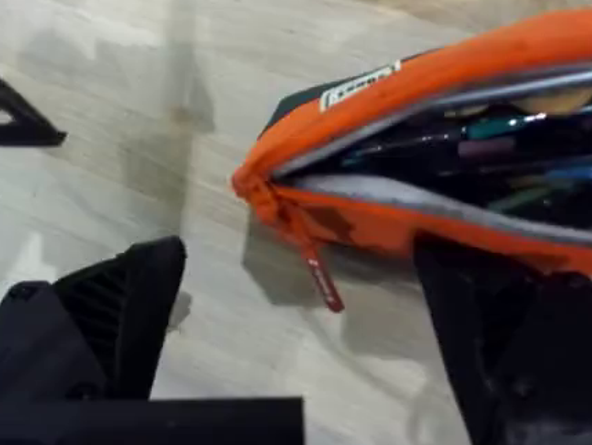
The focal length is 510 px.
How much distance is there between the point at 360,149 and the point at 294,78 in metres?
0.08

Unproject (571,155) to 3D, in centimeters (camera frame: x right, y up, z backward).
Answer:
(10.9, 2.7, -19.9)

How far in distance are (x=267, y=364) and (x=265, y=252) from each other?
6.9 centimetres

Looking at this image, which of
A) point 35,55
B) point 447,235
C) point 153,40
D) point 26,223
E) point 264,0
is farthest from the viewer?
point 26,223

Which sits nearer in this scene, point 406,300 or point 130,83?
point 406,300

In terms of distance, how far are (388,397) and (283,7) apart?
22.1 centimetres

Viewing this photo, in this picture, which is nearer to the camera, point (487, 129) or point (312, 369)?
point (487, 129)

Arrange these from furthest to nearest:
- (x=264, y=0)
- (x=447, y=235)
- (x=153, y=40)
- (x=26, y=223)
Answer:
(x=26, y=223)
(x=153, y=40)
(x=264, y=0)
(x=447, y=235)

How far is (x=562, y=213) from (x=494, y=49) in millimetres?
94

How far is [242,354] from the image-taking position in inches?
12.11

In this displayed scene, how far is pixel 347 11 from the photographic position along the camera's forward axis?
0.26 metres

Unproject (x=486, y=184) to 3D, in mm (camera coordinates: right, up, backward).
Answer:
(82, 16, -216)

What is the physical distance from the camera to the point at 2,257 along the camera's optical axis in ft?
1.13

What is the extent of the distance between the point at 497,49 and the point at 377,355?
7.29 inches

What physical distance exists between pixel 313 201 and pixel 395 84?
0.174 ft

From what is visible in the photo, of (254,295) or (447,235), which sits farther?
(254,295)

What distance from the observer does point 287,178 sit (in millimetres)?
198

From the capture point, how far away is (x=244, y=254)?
0.969 ft

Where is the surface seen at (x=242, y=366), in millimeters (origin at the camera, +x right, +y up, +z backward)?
(-33, -88, -309)

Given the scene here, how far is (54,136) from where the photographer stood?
0.612 feet

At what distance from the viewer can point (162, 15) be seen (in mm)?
283

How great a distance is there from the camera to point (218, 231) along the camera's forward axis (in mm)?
297

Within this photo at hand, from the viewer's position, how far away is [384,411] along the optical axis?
0.29 meters
